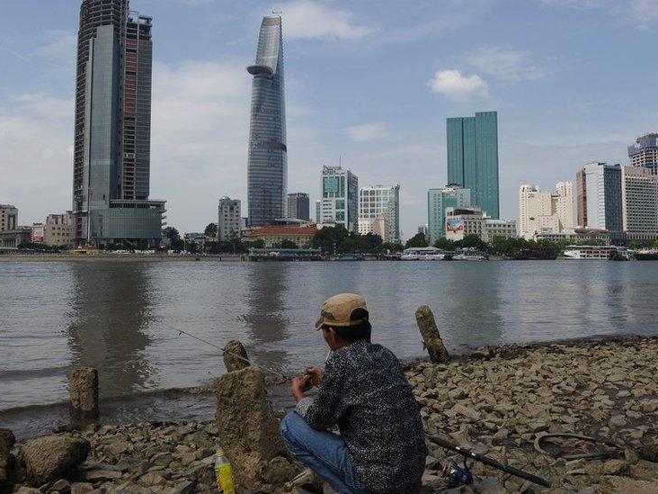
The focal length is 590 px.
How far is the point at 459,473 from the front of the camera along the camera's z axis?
5.70m

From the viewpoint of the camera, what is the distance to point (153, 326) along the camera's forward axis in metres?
26.9

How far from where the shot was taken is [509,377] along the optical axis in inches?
478

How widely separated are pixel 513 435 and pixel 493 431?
32cm

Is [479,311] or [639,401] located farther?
[479,311]

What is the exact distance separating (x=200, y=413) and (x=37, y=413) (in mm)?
3356

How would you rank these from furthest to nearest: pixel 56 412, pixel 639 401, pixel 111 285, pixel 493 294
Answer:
pixel 111 285 → pixel 493 294 → pixel 56 412 → pixel 639 401

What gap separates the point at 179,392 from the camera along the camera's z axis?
13386 millimetres

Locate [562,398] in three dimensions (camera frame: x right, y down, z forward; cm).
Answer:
(412, 267, 1023)

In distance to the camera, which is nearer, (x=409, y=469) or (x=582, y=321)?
(x=409, y=469)

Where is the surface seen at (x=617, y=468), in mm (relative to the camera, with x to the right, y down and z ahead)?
(3147, 2416, 6308)

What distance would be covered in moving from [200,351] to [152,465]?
1197 centimetres

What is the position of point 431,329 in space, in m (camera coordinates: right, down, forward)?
(2.78, 2.25, 15.85)

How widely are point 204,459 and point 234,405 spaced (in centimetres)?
135

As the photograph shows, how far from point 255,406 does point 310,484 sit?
1.26 meters

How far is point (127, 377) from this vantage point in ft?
50.8

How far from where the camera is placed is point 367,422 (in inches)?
164

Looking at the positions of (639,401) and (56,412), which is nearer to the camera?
(639,401)

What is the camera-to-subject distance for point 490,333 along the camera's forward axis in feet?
79.9

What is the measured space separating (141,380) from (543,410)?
396 inches

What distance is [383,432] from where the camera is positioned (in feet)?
13.7

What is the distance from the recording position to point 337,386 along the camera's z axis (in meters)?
4.20

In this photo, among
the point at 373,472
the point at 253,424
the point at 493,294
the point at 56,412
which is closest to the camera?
the point at 373,472
